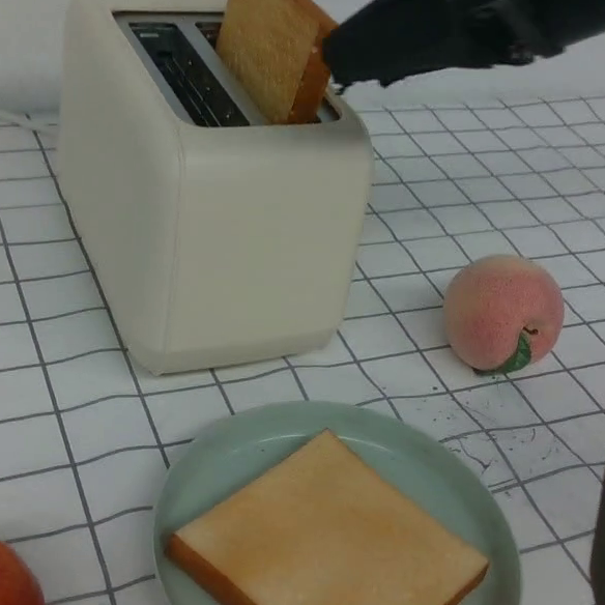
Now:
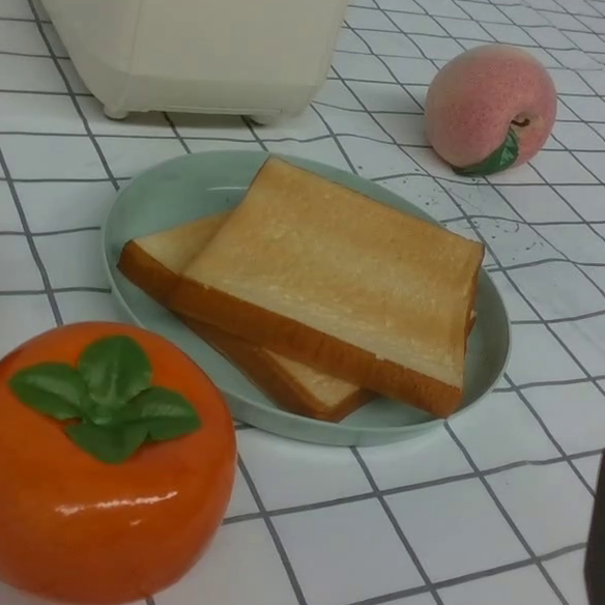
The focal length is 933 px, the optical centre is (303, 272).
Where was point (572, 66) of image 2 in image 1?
[591, 215]
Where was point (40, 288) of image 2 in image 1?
[102, 588]
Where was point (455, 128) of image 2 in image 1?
[469, 340]
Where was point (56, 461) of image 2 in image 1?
out of view
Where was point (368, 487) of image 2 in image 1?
out of view
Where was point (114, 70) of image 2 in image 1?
[156, 349]
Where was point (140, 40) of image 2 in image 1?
[176, 326]
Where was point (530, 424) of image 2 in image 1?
out of view
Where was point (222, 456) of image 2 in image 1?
out of view
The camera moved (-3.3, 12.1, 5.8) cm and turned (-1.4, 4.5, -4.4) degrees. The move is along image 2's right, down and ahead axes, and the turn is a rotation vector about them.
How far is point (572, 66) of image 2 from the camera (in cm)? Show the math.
In image 1: (591, 215)
Lens distortion: small
Corrected for the turn = (591, 215) rotated by (1.4, -4.5, 4.4) degrees = (517, 213)
Shift in y = 213 − 66 = 147 px
Pixels from centre = 213 − 272 = -59 px
Depth = (focal length × move down − pixels from centre × move ahead) / shift = (933 × 12.1 − (-59) × 5.8) / 147 = (11289.3 − (-342.2)) / 147 = 11631.5 / 147 = 79.1 cm
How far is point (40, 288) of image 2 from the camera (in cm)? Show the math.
In image 1: (102, 588)
Lens distortion: small
Corrected for the turn = (102, 588) rotated by (1.4, -4.5, 4.4) degrees = (2, 550)
Shift in y = 550 − 288 = 262 px
Pixels from centre = 550 − 272 = 278 px
Depth = (focal length × move down − pixels from centre × move ahead) / shift = (933 × 12.1 − 278 × 5.8) / 262 = (11289.3 − 1612.4) / 262 = 9676.9 / 262 = 36.9 cm
